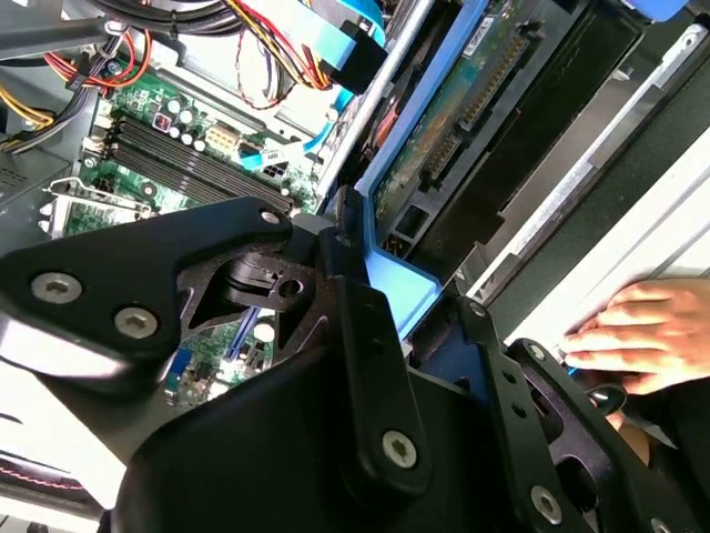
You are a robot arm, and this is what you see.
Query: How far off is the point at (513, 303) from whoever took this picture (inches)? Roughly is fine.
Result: 7 inches
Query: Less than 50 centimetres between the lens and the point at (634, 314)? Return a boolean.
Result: true
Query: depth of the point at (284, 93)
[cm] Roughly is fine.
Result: 29 centimetres
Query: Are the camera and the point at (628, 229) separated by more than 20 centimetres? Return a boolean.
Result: true
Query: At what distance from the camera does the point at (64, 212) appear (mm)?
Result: 314 millimetres
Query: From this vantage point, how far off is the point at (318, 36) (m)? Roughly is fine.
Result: 0.11 metres
